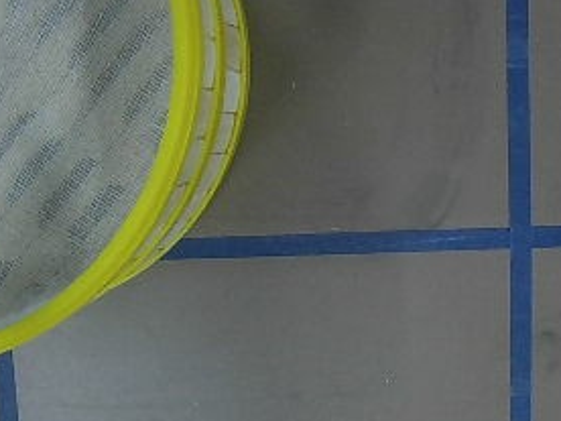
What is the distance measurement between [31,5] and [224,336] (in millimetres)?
173

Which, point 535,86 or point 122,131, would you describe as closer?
point 122,131

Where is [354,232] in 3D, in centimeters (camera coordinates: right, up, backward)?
(3.4, -1.0, -42.9)

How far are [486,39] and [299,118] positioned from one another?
90mm

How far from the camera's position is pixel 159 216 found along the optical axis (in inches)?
12.61

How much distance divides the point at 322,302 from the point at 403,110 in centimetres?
9.5

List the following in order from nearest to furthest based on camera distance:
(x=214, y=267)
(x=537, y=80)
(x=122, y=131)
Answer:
(x=122, y=131) → (x=537, y=80) → (x=214, y=267)

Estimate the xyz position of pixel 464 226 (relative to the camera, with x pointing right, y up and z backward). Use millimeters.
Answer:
(84, -7, -422)

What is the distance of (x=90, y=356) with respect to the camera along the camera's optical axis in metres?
0.45

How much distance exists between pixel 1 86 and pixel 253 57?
11.8 centimetres

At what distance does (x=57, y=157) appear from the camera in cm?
35.0

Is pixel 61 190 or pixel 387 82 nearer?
pixel 61 190

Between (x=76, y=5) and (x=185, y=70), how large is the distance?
0.06 m

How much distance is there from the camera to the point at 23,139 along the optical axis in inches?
13.82

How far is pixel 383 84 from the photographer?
42.0 cm

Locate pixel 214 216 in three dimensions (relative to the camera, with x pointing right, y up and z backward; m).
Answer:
(-0.030, -0.003, -0.436)

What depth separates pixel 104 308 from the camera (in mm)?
447

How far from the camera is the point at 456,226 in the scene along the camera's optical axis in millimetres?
423

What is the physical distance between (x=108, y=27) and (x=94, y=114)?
0.102ft

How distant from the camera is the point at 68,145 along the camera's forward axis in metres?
0.35

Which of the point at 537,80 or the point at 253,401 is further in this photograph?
the point at 253,401

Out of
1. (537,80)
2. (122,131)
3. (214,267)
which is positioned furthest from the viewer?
(214,267)

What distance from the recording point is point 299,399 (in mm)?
441
